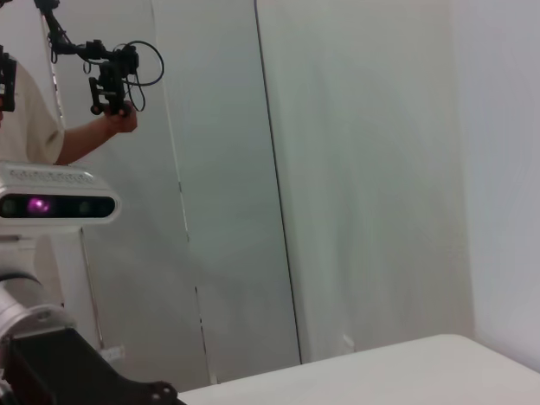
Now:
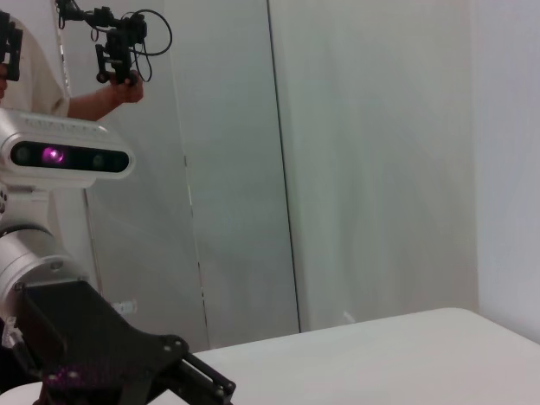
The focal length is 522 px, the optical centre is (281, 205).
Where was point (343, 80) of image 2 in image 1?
[334, 105]
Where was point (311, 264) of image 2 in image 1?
[309, 287]
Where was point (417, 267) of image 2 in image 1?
[414, 290]
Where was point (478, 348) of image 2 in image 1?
[475, 376]
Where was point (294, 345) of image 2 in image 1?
[291, 378]
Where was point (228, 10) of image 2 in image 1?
[219, 38]
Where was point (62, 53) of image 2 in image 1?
[55, 83]
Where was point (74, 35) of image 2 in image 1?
[67, 67]
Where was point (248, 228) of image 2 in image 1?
[245, 252]
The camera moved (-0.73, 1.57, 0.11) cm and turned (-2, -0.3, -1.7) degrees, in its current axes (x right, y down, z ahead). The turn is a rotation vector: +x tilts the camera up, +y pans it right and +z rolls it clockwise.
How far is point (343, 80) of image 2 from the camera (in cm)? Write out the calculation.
In image 1: (334, 105)
Lens distortion: small
Corrected for the turn = (334, 105) rotated by (2, 0.3, 1.7) degrees = (340, 88)
Parallax in y = 88 - 80 = 8 px, too small to triangulate
Depth ≈ 133.0 cm
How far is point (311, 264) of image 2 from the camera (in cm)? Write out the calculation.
In image 1: (309, 287)
Lens distortion: small
Corrected for the turn = (309, 287) rotated by (2, 0.3, 1.7) degrees = (309, 269)
Parallax in y = 269 - 264 = 5 px, too small to triangulate
Depth ≈ 175.4 cm
